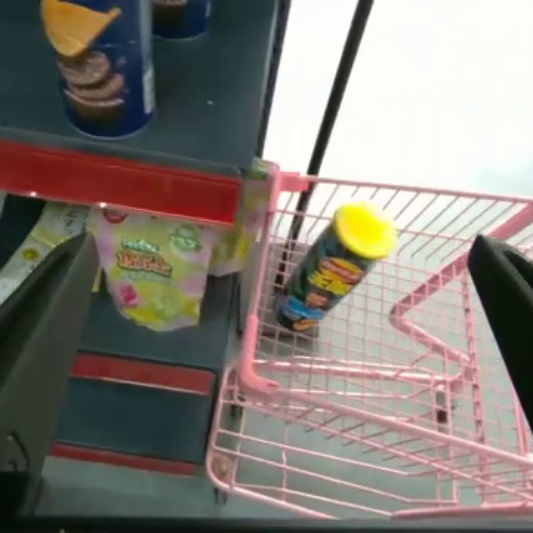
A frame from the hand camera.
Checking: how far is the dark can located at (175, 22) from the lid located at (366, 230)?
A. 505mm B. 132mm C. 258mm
C
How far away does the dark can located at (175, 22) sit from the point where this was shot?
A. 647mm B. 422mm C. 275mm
B
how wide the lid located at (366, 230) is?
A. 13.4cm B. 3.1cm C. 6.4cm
C
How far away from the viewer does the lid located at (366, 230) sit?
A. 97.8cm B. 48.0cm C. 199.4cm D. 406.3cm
B
